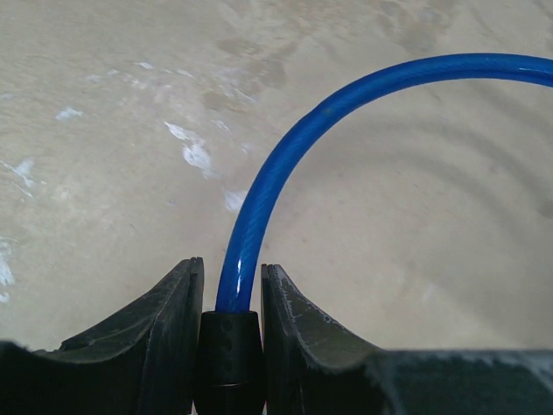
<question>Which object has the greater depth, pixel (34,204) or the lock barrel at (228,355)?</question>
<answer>pixel (34,204)</answer>
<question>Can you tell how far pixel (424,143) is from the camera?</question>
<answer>26.9 cm</answer>
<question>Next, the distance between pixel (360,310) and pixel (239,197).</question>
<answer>10.4 cm</answer>
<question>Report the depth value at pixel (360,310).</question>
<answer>24.0 cm</answer>
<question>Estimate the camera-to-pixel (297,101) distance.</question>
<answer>24.2 cm</answer>
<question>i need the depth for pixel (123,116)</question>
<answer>20.8 cm</answer>
